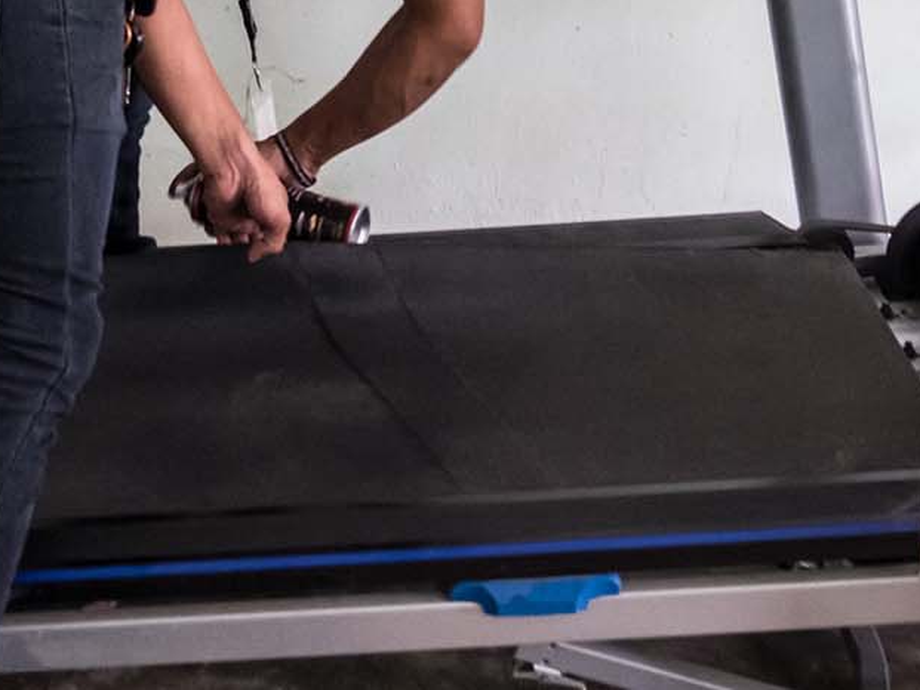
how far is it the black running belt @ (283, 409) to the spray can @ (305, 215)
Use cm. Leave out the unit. 31.1
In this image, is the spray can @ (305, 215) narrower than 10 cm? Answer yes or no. yes
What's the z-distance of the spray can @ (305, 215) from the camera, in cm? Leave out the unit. 251.9
